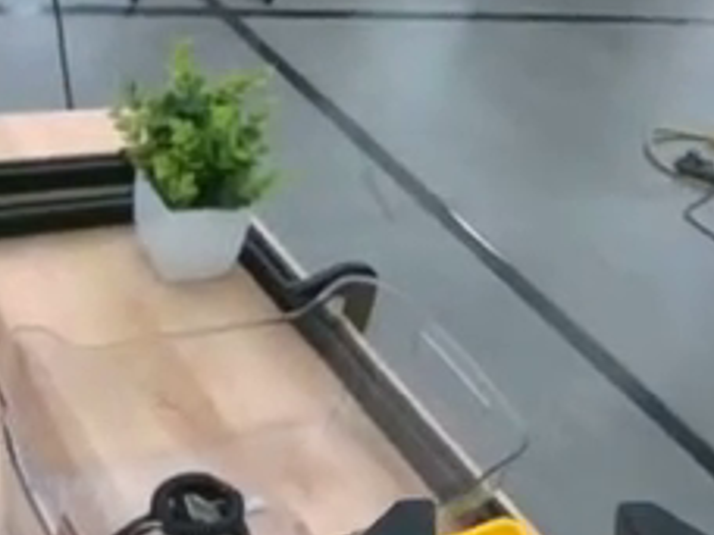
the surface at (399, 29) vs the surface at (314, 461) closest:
the surface at (314, 461)
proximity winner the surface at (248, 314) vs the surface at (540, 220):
the surface at (248, 314)
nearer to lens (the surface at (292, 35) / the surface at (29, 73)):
the surface at (29, 73)
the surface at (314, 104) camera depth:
3.22 m
